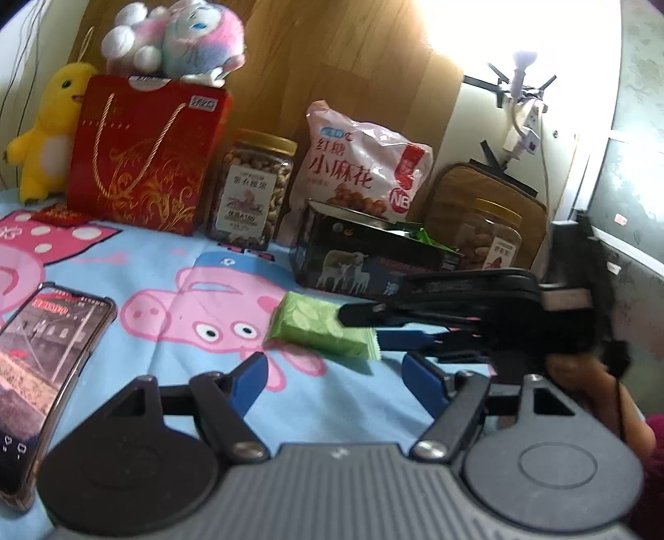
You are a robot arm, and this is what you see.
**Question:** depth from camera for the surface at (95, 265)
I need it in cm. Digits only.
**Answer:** 21.9

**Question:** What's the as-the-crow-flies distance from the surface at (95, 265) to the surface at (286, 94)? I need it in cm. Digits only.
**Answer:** 38.4

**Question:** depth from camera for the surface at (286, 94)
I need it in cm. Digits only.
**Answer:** 42.8

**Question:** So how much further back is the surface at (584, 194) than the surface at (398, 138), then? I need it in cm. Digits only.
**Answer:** 9.1

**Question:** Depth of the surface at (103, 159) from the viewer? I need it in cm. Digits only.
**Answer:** 28.1

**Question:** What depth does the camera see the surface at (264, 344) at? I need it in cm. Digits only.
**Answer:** 22.1

